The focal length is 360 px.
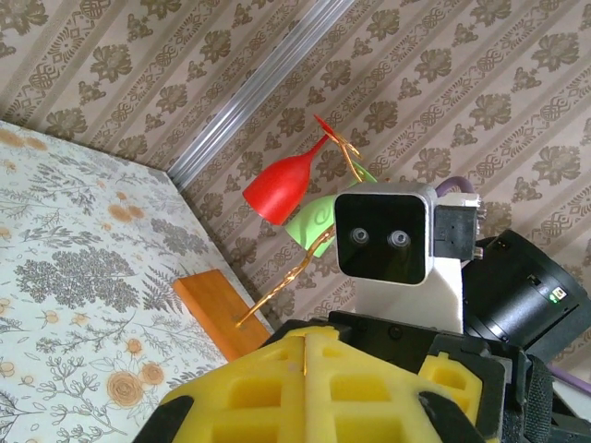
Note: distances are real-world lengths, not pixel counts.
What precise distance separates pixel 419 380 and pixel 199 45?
2.393 ft

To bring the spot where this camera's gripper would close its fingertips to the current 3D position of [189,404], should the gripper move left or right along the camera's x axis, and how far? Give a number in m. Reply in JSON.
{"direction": "left", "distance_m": 0.021}

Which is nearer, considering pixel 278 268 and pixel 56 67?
pixel 56 67

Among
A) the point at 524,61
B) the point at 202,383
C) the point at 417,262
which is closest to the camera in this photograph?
the point at 202,383

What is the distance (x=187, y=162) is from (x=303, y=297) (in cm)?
42.4

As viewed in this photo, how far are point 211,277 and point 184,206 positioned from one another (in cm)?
23.4

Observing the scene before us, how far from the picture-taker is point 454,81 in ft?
2.184

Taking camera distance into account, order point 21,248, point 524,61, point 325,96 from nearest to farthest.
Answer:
point 21,248, point 524,61, point 325,96

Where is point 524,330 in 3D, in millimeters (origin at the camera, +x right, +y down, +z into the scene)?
(128, 62, 202)

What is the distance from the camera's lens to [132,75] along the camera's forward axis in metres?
0.629

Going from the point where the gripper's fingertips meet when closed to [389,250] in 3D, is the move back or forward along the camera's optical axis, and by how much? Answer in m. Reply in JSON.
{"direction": "forward", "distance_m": 0.061}

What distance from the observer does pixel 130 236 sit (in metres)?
0.566

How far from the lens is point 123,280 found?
0.484m

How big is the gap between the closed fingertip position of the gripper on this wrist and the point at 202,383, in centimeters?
3.2

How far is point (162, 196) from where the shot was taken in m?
0.748

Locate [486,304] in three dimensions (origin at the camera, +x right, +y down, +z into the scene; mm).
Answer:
(107, 47, 205)

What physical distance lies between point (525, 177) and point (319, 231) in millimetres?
363

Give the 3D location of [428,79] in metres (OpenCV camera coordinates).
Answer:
(0.248, -0.273, 0.686)

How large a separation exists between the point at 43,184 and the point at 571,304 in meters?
0.601

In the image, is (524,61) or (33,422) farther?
(524,61)

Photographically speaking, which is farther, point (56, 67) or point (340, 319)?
point (56, 67)

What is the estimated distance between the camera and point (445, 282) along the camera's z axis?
0.501ft

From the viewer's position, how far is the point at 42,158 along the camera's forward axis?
1.767 ft

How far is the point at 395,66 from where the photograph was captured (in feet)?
2.338

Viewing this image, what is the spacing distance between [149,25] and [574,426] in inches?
28.00

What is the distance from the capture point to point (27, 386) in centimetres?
30.6

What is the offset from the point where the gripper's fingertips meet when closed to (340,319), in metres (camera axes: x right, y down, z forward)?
(0.018, 0.012, 0.076)
